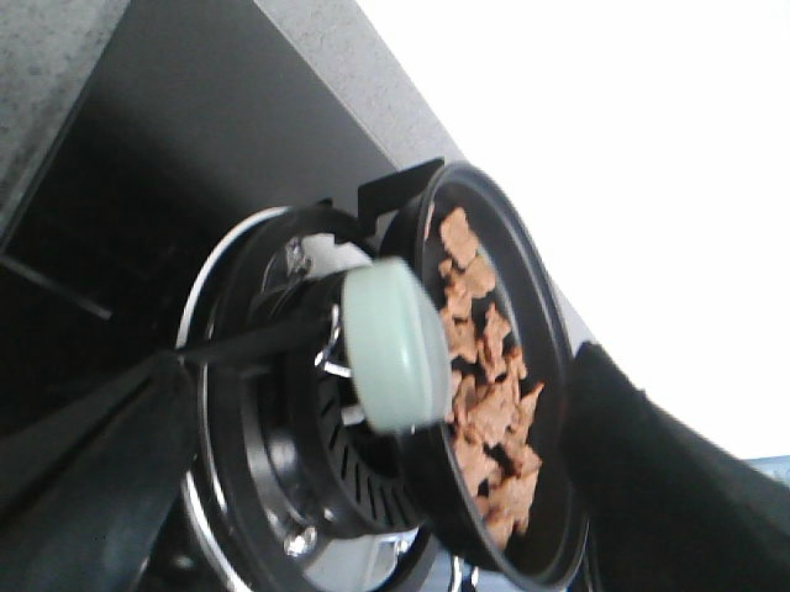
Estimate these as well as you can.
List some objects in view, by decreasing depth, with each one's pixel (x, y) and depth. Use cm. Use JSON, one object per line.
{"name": "brown meat piece", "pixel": [514, 358], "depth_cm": 30.0}
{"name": "brown meat piece", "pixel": [479, 279], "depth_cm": 29.6}
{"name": "brown meat piece", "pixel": [523, 412], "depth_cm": 29.4}
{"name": "brown meat piece", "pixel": [498, 327], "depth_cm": 29.1}
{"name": "brown meat piece", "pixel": [459, 241], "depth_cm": 28.2}
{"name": "brown meat piece", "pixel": [525, 461], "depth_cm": 26.9}
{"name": "brown meat piece", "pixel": [493, 366], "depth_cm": 26.8}
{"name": "brown meat piece", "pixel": [446, 267], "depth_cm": 26.4}
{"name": "brown meat piece", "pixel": [458, 299], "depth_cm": 26.3}
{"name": "brown meat piece", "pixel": [461, 336], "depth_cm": 25.3}
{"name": "brown meat piece", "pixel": [495, 477], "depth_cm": 24.8}
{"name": "brown meat piece", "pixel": [515, 496], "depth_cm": 24.5}
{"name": "brown meat piece", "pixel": [465, 396], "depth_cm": 23.8}
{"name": "black frying pan", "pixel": [547, 558], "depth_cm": 23.8}
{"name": "brown meat piece", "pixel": [489, 418], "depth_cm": 23.6}
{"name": "brown meat piece", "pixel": [456, 375], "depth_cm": 23.6}
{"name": "brown meat piece", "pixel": [500, 524], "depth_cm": 23.0}
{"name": "brown meat piece", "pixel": [475, 465], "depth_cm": 22.6}
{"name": "mint green plastic object", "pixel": [396, 348], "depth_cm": 10.5}

